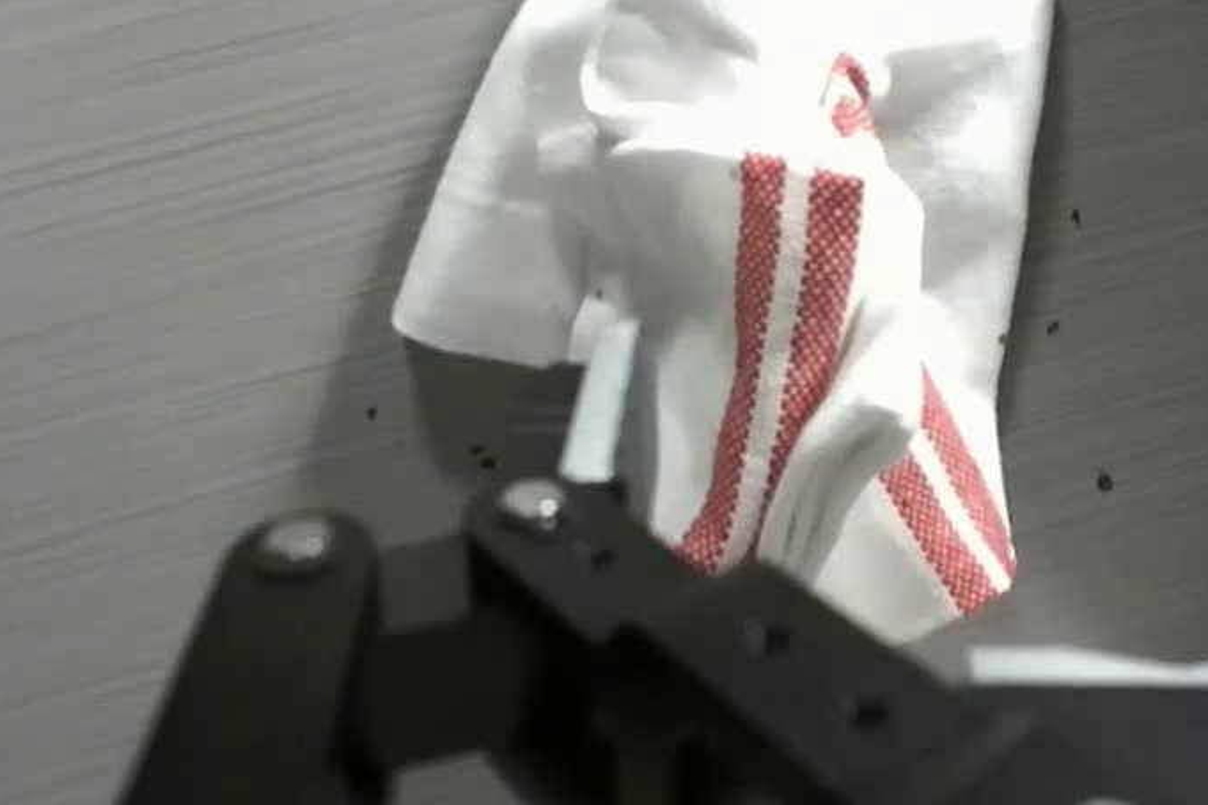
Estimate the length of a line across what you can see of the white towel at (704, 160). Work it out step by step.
Physical span ≈ 13.2 cm
Edges: (497, 54), (1008, 317)
Span in pixels = √((1008 − 497)² + (317 − 54)²) = 575 px
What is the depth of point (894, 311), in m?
0.22
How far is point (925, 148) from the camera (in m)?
0.29
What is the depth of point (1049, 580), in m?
0.34
